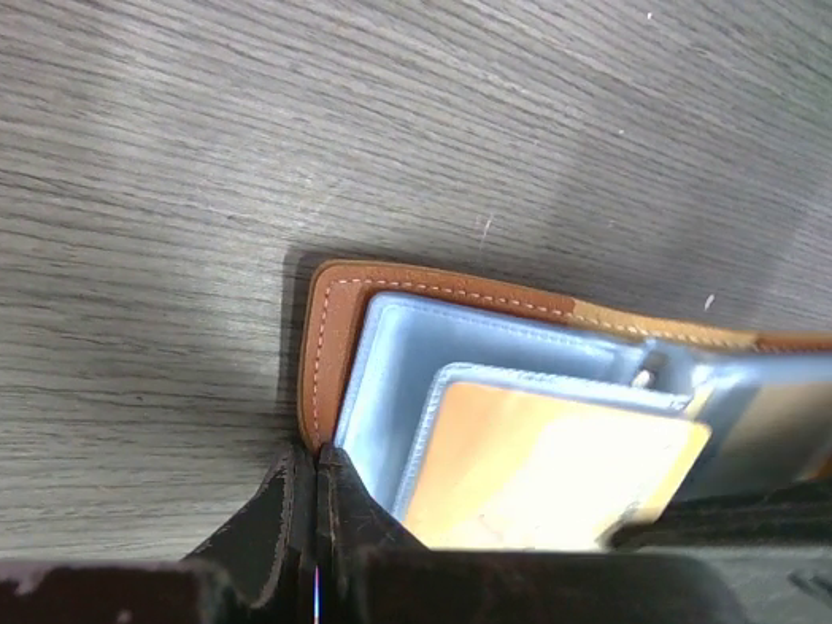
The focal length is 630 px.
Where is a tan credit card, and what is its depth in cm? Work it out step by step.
Location: (524, 469)
Edge pixels: (424, 459), (668, 502)
Apparent span = sqrt((668 - 424)^2 + (502 - 459)^2) = 248 px
Actual span ≈ 5.6 cm
Distance from the camera = focal length * actual span / apparent span = 630 * 5.6 / 248 = 14.2 cm
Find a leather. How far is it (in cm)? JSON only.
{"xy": [345, 285], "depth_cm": 13.2}
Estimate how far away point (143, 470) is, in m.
0.136
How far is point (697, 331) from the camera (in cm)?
14.0
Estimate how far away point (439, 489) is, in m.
0.144
